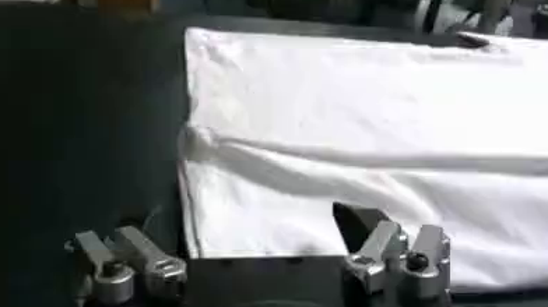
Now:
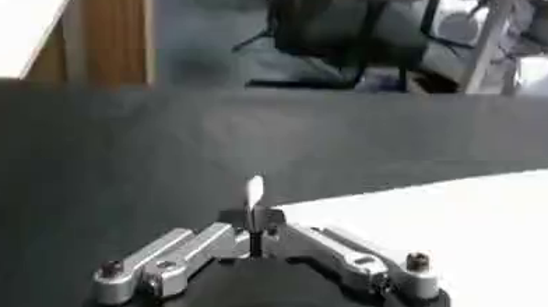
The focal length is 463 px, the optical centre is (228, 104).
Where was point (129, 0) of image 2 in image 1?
out of view
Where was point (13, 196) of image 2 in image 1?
[33, 62]
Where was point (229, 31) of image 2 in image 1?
hidden
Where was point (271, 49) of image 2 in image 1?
hidden
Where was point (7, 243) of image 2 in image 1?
[28, 84]
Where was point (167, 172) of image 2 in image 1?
[159, 57]
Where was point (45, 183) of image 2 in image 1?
[59, 57]
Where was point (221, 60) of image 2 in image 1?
hidden
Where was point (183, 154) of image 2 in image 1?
[175, 48]
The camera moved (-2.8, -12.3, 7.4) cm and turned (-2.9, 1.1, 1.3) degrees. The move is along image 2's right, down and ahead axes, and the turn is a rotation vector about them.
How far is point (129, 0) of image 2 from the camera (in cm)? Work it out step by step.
In image 1: out of view, so can't triangulate
Estimated depth ≈ 94.0 cm
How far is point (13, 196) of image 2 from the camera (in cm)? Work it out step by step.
In image 1: (33, 62)
Lens distortion: small
Corrected for the turn = (33, 62) rotated by (2.9, -1.1, -1.3) degrees = (20, 42)
Parallax in y = 42 - 196 = -154 px
Pixels from centre = 42 - 104 = -62 px
Depth = (focal length * move down - pixels from centre * move ahead) / parallax = (463 * (-12.3) - (-62) * 7.4) / (-154) = (-5694.9 - (-458.8)) / (-154) = -5236.1 / (-154) = 34.0 cm
